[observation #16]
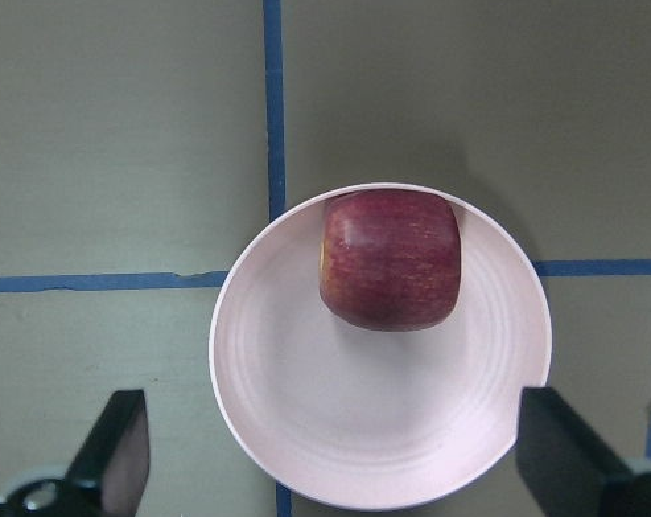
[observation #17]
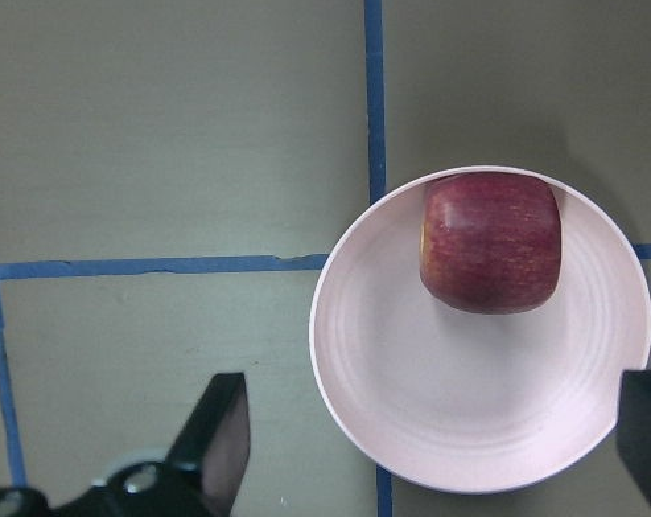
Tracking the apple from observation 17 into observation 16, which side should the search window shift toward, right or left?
Left.

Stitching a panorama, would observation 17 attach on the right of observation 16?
No.

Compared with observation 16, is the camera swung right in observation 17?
No.

